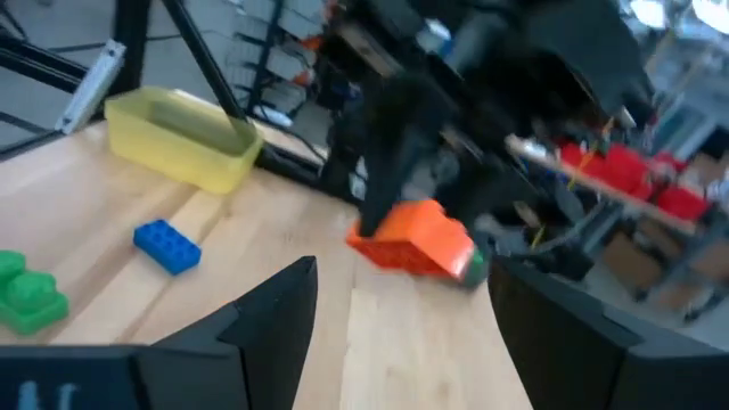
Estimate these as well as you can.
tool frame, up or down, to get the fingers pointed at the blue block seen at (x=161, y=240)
down
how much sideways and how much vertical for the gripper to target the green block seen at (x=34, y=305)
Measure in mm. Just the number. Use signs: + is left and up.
(+251, -104)
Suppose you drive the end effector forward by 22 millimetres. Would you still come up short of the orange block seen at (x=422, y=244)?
yes
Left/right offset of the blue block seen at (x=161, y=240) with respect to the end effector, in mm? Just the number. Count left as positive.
+217
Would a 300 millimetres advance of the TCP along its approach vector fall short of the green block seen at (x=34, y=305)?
no
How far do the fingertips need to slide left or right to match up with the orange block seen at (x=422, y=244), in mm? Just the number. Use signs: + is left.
-13
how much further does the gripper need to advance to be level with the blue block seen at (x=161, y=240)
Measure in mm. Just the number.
239
